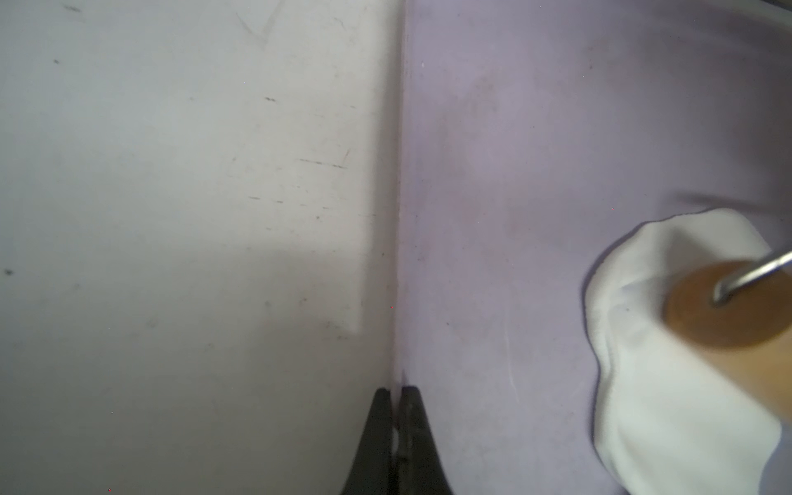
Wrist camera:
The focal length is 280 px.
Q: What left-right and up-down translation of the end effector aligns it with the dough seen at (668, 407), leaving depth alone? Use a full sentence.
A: To line the gripper up with the dough seen at (668, 407), it should move 11.3 cm right and 1.9 cm down.
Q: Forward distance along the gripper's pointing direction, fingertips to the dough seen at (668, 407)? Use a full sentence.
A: The gripper's remaining advance to be level with the dough seen at (668, 407) is 1.0 cm.
